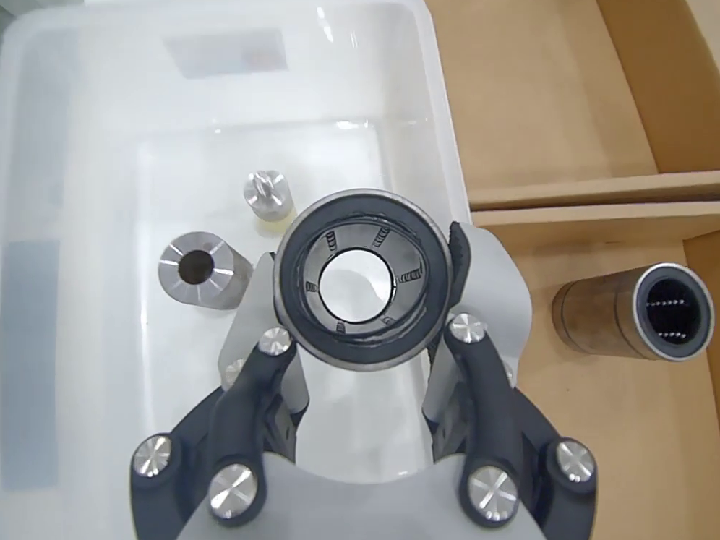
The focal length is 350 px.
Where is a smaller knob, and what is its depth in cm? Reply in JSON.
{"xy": [267, 192], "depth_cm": 18.8}
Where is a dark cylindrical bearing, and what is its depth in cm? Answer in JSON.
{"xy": [363, 289], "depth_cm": 23.2}
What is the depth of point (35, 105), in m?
0.151
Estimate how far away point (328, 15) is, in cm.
17.0
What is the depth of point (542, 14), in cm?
29.2
